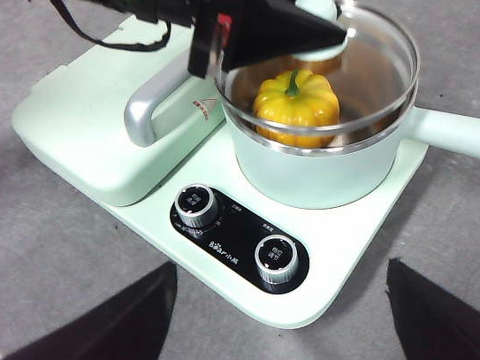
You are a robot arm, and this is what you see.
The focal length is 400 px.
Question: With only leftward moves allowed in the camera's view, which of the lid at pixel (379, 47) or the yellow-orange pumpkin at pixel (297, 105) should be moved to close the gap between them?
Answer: The lid.

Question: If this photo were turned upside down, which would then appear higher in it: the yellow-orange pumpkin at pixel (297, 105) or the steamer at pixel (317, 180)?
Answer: The steamer.

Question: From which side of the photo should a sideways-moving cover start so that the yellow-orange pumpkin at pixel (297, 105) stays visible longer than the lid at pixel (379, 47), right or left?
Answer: Right.

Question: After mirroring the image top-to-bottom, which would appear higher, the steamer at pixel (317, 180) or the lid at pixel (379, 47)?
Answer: The steamer.

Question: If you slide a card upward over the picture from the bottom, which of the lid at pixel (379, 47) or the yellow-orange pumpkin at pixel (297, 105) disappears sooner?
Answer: The yellow-orange pumpkin.

